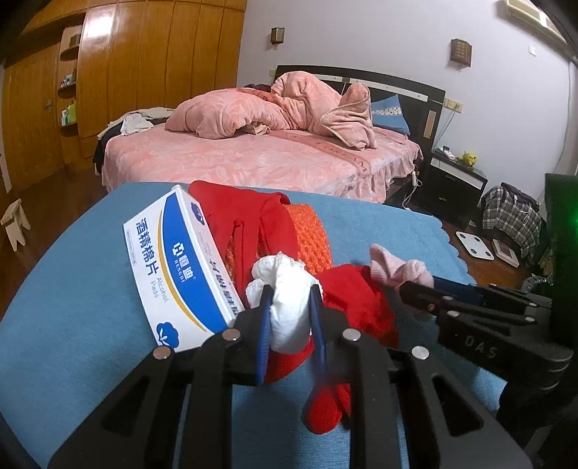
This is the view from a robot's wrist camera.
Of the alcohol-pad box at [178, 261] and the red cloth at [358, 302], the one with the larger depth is the red cloth.
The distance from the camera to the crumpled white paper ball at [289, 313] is ten centimetres.
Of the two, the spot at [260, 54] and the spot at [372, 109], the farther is the spot at [260, 54].
